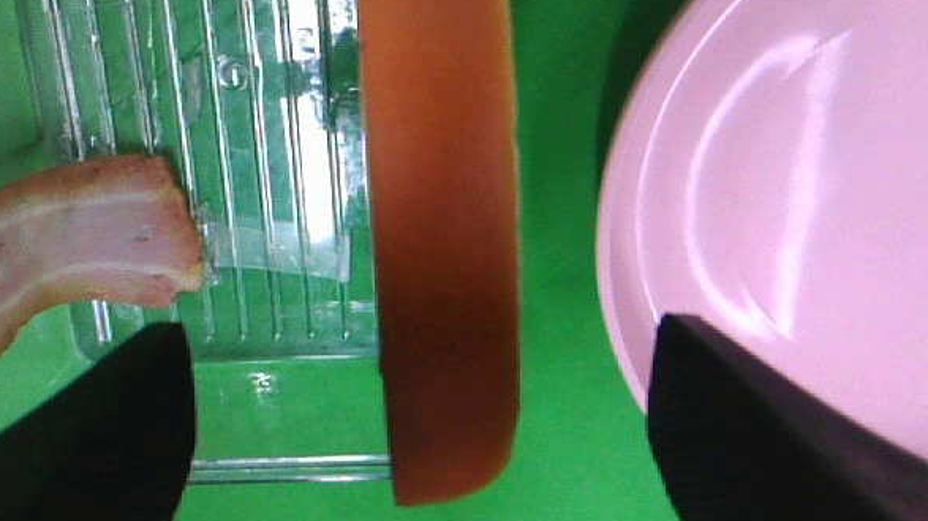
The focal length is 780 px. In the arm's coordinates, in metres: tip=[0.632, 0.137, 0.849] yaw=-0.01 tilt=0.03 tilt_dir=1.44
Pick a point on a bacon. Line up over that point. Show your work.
Bacon: at (100, 228)
Going straight down, the gripper lands at: (418, 373)
Offset right in the picture ≈ -0.092 m
Offset up in the picture ≈ -0.026 m (as if seen from straight overhead; perspective puts the point's pixel above the landing spot)
Picture right, in the arm's axes = (cos(yaw), sin(yaw)) = (cos(-0.01), sin(-0.01)) = (1.000, -0.010)
Picture up, in the arm's axes = (-sin(yaw), cos(yaw)) = (0.010, 1.000)
Move = offset right × picture right + offset up × picture up = -0.092 × (1.000, -0.010) + (-0.026) × (0.010, 1.000) = (-0.092, -0.025) m
Target = tip + move = (0.632, 0.137) + (-0.092, -0.025) = (0.540, 0.112) m
Length of the move = √((-0.092)² + (-0.025)²) = 0.095 m
Already lined up (within 0.02 m)? 0.095 ≥ 0.02, so no
